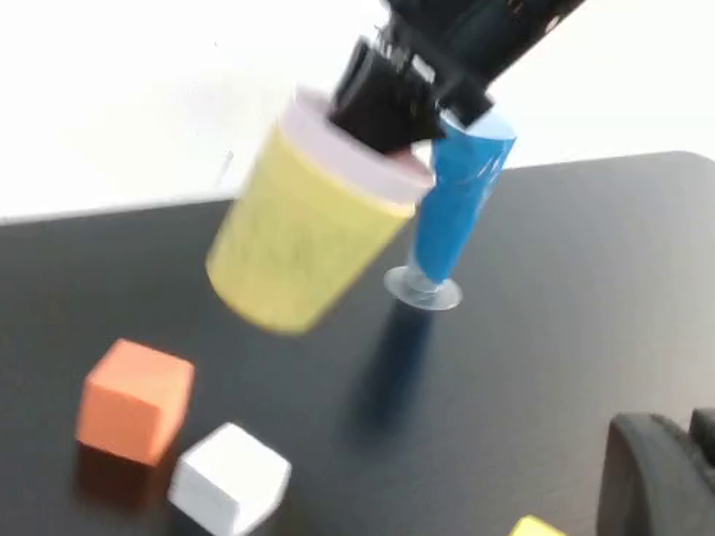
Prompt: Is the surface at (177, 189) at less than 1000 mm from the camera?
Response: Yes.

Prompt: what is distance between the surface at (435, 302) and the surface at (109, 409)
(in millimeters)
Response: 276 mm.

Prompt: Give me the depth of the surface at (109, 409). (in millimeters)
Response: 394 mm.

Prompt: depth of the surface at (630, 404)
(in millimeters)
Response: 561 mm.

Prompt: Which one is closer to the lens, the surface at (435, 302) or the surface at (55, 429), in this image?
Response: The surface at (55, 429).

Prompt: How far from the camera would you say the surface at (357, 335) is? (in millimeters)
Response: 551 mm.

